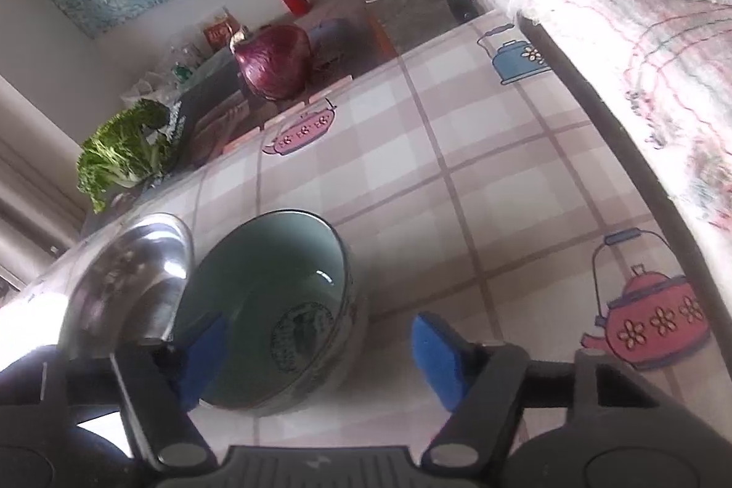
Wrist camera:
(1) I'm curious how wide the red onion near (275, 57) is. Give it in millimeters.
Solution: The red onion near (275, 57): about 83 mm.
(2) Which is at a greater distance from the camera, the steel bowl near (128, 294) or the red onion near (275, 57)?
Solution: The red onion is farther.
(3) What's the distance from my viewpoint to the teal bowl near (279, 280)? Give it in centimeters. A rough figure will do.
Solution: About 27 cm.
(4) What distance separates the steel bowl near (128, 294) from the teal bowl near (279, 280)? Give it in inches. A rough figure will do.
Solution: Estimated: 7 in.
